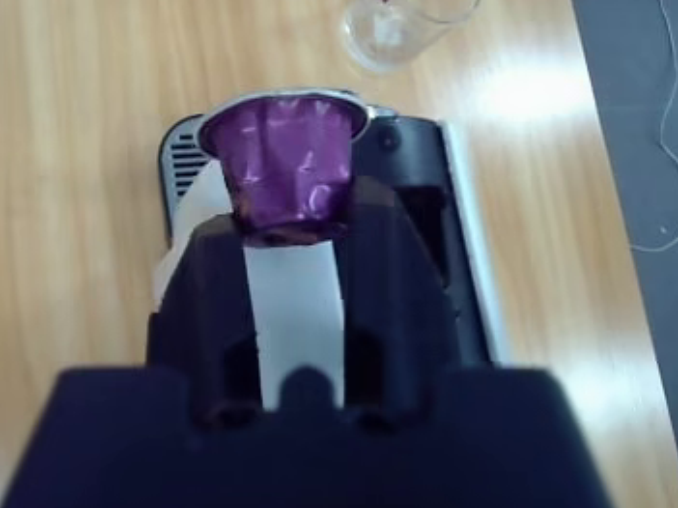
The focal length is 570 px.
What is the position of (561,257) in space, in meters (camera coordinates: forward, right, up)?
(0.500, 0.188, -0.003)

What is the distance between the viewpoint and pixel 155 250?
358 millimetres

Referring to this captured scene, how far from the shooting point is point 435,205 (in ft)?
0.623

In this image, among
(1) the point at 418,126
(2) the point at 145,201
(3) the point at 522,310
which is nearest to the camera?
(1) the point at 418,126

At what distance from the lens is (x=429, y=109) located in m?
0.466

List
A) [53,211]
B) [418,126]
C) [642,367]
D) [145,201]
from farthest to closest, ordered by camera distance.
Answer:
[642,367] → [145,201] → [53,211] → [418,126]

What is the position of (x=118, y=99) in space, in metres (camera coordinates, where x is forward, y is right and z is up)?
(0.361, -0.143, 0.100)

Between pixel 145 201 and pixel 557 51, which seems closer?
pixel 145 201

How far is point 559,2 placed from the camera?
54.8 cm

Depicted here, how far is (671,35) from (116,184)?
2.009 m

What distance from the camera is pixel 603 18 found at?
1.727 meters

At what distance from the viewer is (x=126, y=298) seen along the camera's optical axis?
34.7 cm

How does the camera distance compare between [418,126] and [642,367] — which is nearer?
[418,126]

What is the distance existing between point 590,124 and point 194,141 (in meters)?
0.375

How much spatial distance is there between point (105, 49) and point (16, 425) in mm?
237

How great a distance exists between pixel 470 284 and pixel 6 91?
30.3cm

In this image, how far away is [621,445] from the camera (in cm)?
49.4

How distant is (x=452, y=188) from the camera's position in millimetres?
196

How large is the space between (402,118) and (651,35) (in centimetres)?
196.9

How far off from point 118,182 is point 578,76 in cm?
42.6

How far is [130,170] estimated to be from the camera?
0.358m

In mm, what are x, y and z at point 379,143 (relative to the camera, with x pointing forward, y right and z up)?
(183, 13, 35)

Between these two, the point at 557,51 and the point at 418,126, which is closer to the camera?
the point at 418,126
